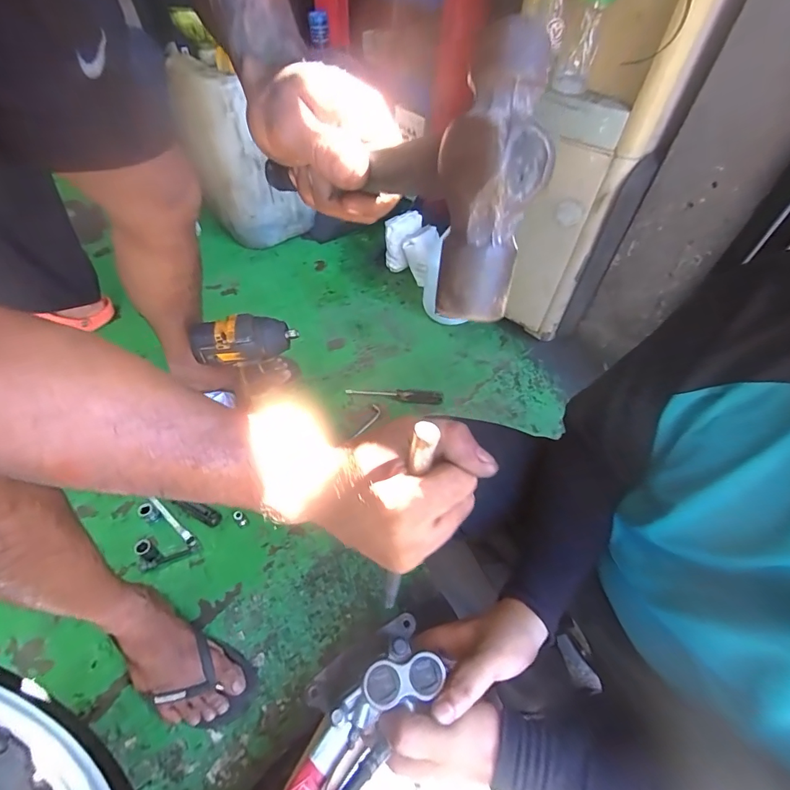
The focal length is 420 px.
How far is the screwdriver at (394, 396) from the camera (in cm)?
96.6
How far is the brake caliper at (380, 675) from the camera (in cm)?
34.4
